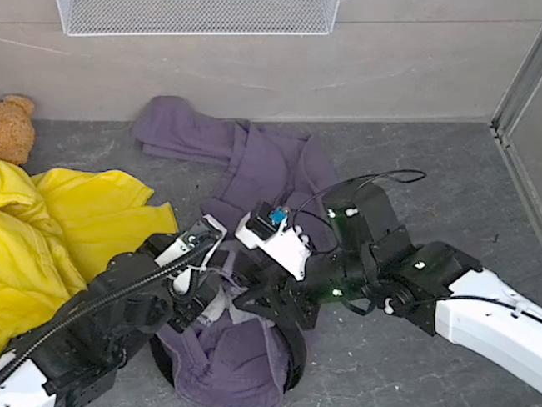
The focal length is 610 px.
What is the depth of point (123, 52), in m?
1.14
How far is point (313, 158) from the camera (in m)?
1.15
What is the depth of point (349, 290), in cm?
67.2
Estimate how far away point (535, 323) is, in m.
0.51
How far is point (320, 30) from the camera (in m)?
0.97
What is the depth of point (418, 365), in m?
0.92
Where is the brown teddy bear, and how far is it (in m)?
(7, 128), 1.088 m
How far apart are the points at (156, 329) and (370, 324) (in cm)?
45.5
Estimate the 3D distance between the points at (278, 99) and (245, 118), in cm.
8.8
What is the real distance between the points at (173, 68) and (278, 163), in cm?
27.0
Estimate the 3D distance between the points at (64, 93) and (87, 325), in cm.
70.4
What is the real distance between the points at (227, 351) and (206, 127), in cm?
46.9
